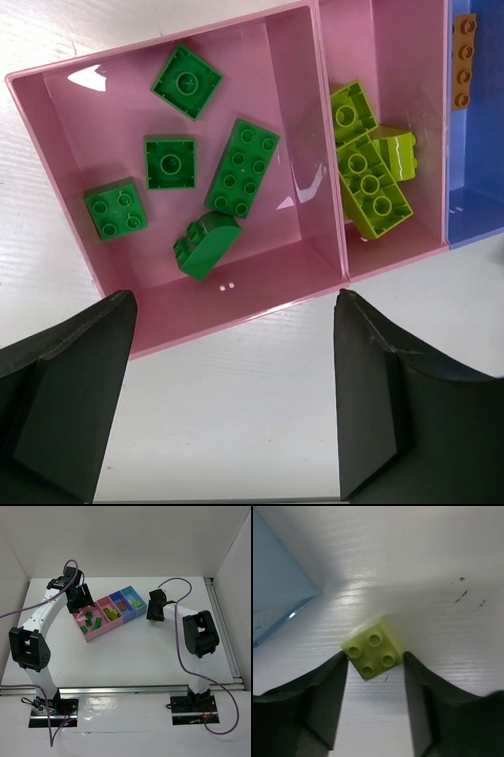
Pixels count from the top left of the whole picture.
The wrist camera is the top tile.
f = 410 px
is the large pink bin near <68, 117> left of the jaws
Yes.

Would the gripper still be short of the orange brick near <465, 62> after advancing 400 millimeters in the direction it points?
No.

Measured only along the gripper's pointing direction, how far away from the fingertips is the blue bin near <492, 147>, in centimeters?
17.7 centimeters.

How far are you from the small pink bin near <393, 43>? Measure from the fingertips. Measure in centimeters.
21.9 centimeters.

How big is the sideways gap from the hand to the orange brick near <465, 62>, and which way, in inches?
6.7 inches to the right.

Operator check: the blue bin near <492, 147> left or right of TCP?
Right.

